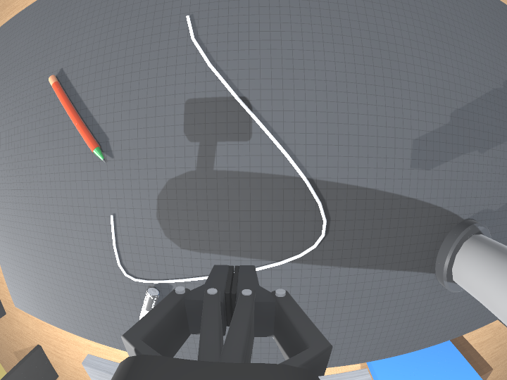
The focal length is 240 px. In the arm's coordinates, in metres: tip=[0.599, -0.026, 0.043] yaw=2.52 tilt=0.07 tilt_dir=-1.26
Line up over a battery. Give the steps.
Battery: pixel (149, 301)
Spot straight below the gripper: (246, 232)
Error right in the image ≈ -0.105 m
Error up in the image ≈ -0.082 m
Image right, in the arm's axes = (cos(yaw), sin(yaw)) = (cos(2.52), sin(2.52)) = (-0.813, 0.582)
Image up, in the arm's axes = (-sin(yaw), cos(yaw)) = (-0.582, -0.813)
Move = error right · image right + error up · image up = -0.105 · (-0.813, 0.582) + (-0.082) · (-0.582, -0.813) = (0.133, 0.006) m
Goal = tip + move = (0.599, -0.026) + (0.133, 0.006) = (0.732, -0.020) m
Length of the move = √(0.133² + 0.006²) = 0.133 m
Lined up before moving (within 0.02 m)? 0.133 ≥ 0.02, so no
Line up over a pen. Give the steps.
Pen: pixel (76, 117)
Spot straight below the gripper: (246, 232)
Error right in the image ≈ -0.185 m
Error up in the image ≈ 0.118 m
Image right, in the arm's axes = (cos(yaw), sin(yaw)) = (cos(2.52), sin(2.52)) = (-0.813, 0.582)
Image up, in the arm's axes = (-sin(yaw), cos(yaw)) = (-0.582, -0.813)
Move = error right · image right + error up · image up = -0.185 · (-0.813, 0.582) + 0.118 · (-0.582, -0.813) = (0.082, -0.204) m
Goal = tip + move = (0.599, -0.026) + (0.082, -0.204) = (0.681, -0.230) m
Length of the move = √(0.082² + (-0.204)²) = 0.220 m
Lined up before moving (within 0.02 m)? 0.220 ≥ 0.02, so no
